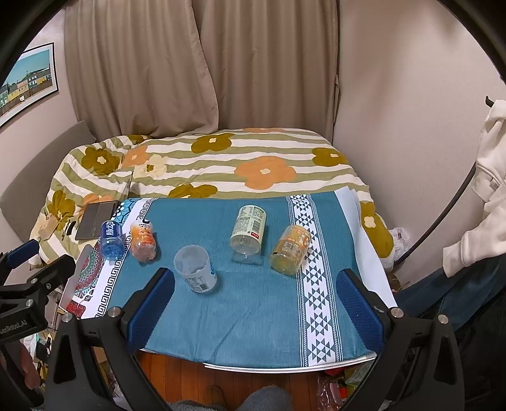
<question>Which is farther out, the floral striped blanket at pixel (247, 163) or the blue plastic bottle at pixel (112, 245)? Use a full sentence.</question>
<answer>Of the two, the floral striped blanket at pixel (247, 163) and the blue plastic bottle at pixel (112, 245), the farther is the floral striped blanket.</answer>
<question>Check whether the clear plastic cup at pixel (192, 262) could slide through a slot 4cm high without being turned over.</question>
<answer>no</answer>
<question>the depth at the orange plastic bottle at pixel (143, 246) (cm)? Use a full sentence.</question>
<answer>From the lens, the orange plastic bottle at pixel (143, 246) is about 35.1cm away.</answer>
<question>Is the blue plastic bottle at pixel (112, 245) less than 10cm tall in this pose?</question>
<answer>yes</answer>
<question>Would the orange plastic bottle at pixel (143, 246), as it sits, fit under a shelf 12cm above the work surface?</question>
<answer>yes</answer>
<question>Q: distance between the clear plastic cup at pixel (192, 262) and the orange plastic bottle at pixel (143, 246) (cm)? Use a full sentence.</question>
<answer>Going straight from the clear plastic cup at pixel (192, 262) to the orange plastic bottle at pixel (143, 246) covers 12.3cm.</answer>
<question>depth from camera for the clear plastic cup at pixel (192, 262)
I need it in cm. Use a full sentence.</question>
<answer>In camera coordinates, the clear plastic cup at pixel (192, 262) has a depth of 32.5cm.</answer>
